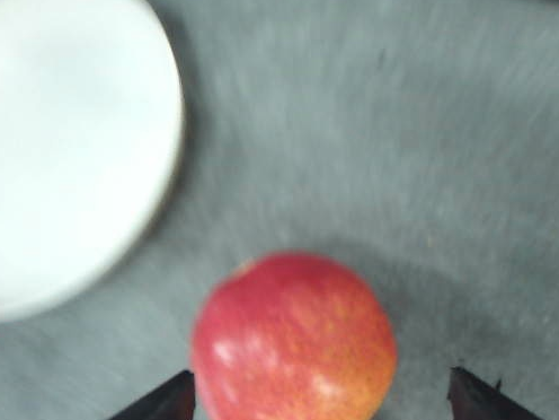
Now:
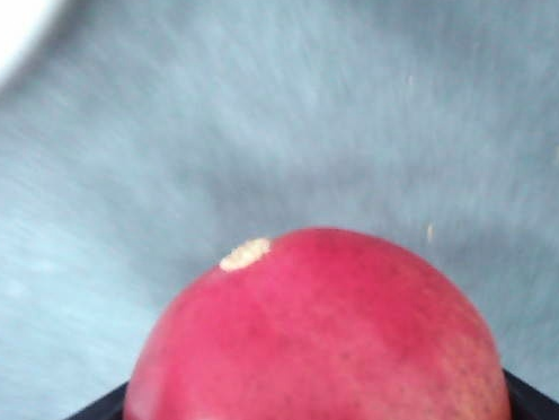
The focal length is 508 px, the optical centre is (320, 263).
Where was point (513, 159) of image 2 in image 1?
[402, 246]
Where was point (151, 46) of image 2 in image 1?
[195, 225]
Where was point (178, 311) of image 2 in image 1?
[201, 324]
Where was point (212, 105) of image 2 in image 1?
[229, 249]
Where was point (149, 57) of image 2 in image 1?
[194, 231]
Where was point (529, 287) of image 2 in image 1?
[432, 321]
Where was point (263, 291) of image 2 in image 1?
[236, 301]
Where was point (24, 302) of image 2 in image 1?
[124, 388]
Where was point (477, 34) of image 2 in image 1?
[365, 186]
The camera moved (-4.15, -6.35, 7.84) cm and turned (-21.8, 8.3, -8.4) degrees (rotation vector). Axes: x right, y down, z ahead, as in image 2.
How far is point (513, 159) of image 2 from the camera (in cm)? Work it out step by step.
Same point in image 1: (402, 246)
Lens distortion: small
With the camera's turn undone = (402, 246) rotated by (21.8, -8.3, 8.4) degrees = (348, 50)
Disparity in x = 348 - 513 = -165 px
Pixels from centre = 348 - 320 = 28 px
Depth = (focal length * move right - pixels from centre * move ahead) / disparity = (508 * (-4.15) - 28 * 7.84) / (-165) = (-2108.2 - 219.52) / (-165) = -2327.72 / (-165) = 14.1 cm
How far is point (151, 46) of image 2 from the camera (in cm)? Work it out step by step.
Same point in image 1: (195, 225)
Lens distortion: small
With the camera's turn undone = (195, 225) rotated by (21.8, -8.3, 8.4) degrees = (116, -21)
Disparity in y = -21 - 46 = -67 px
Pixels from centre = -21 - 263 = -284 px
Depth = (focal length * move down - pixels from centre * move ahead) / disparity = (508 * (-6.35) - (-284) * 7.84) / (-67) = (-3225.8 - (-2226.56)) / (-67) = -999.24 / (-67) = 14.9 cm
